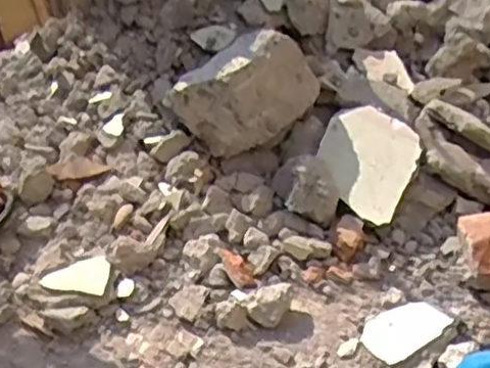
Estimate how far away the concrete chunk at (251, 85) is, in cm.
94.2
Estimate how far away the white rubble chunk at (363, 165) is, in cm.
89.5
